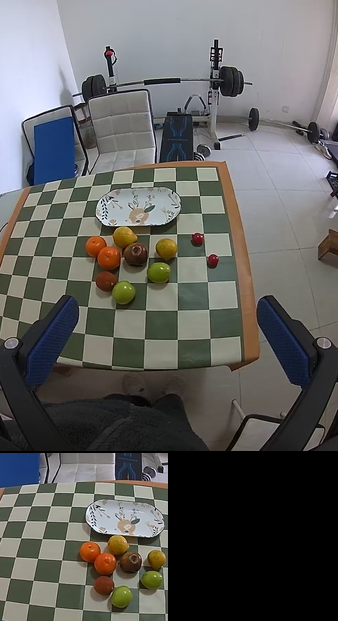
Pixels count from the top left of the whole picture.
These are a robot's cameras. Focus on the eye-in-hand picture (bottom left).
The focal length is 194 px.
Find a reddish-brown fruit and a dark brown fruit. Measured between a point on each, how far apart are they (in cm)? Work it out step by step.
Reddish-brown fruit: at (103, 585), depth ≈ 52.6 cm
Dark brown fruit: at (130, 561), depth ≈ 54.7 cm
Offset across the image ≈ 10.1 cm
Depth offset = 54.7 - 52.6 = 2.1 cm
Total distance = √(offset across the image² + depth offset²) = √(10.1² + 2.1²) = 10.3 cm
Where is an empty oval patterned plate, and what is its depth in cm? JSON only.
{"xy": [125, 520], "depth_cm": 66.6}
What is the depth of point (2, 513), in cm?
69.8
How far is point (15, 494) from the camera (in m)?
0.74
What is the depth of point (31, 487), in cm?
76.0
